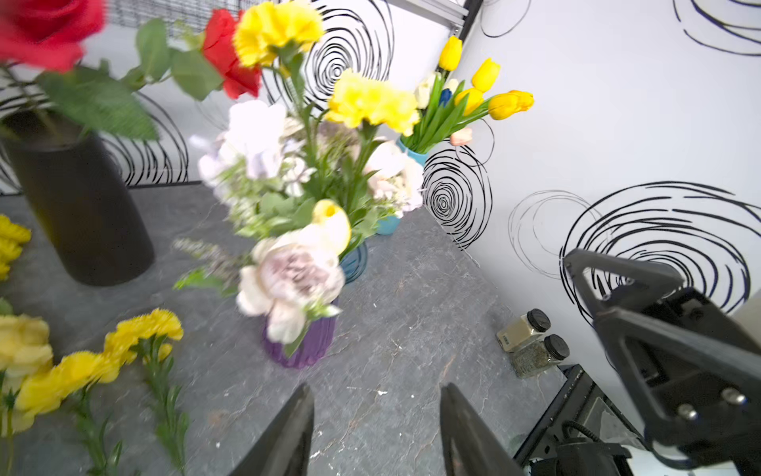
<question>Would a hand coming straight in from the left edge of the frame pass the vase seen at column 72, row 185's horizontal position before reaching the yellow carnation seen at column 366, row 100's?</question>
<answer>yes</answer>
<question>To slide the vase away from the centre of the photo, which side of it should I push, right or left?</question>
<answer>right</answer>
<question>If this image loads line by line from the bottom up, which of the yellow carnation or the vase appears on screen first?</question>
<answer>the vase</answer>
